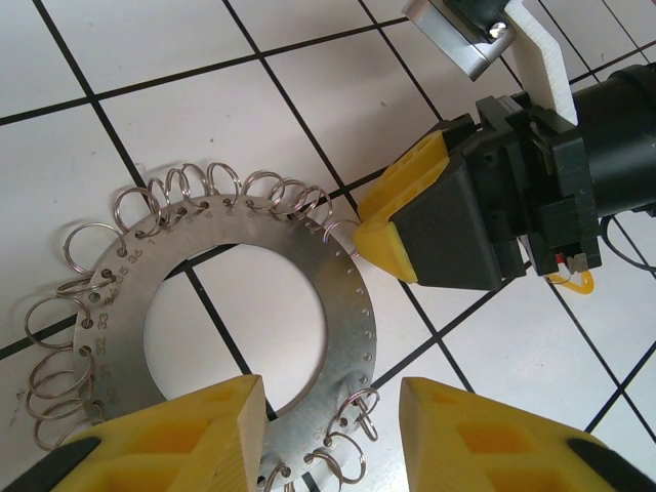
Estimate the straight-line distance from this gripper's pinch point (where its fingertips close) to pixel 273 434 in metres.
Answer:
0.106

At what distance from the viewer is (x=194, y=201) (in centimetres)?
20.6

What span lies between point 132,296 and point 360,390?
11.7 cm

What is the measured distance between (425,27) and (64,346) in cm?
19.3

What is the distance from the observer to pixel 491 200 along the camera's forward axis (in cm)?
16.6

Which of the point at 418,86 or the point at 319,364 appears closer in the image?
the point at 319,364

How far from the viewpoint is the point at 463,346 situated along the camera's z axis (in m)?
0.234

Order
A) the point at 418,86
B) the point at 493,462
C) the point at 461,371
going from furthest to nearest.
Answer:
the point at 418,86, the point at 461,371, the point at 493,462

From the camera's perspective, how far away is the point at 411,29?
0.305 m

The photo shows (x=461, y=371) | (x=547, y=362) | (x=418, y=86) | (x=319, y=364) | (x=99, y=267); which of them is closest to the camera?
(x=99, y=267)

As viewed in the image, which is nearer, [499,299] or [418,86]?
[499,299]

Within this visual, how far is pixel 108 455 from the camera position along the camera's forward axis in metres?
0.060

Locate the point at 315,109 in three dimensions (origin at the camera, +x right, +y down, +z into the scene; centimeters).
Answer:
(-0.7, -8.6, 25.1)

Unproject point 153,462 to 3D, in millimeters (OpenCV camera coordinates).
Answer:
(-25, 31, 59)

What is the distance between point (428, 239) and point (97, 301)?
0.147 meters

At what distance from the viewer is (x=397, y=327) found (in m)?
0.223

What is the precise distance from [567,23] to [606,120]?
0.308 m

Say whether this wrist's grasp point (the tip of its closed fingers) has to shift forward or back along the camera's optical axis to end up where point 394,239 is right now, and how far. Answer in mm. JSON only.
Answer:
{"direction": "forward", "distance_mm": 83}

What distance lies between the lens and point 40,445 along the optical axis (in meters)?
0.156

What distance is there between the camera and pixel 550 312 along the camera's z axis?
264 millimetres

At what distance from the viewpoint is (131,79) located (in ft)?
0.710

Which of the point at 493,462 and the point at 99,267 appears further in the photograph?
the point at 99,267

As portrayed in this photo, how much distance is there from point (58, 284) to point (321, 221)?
12.9 cm

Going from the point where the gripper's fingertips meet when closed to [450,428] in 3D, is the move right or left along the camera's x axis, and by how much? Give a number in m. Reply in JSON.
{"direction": "right", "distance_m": 0.019}

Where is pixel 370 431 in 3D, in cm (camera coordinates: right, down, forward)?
(2.2, 9.0, 19.9)

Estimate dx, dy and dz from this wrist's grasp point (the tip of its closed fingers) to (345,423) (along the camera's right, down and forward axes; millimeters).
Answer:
(8, 51, 103)

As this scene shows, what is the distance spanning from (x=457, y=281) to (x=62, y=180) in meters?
0.188
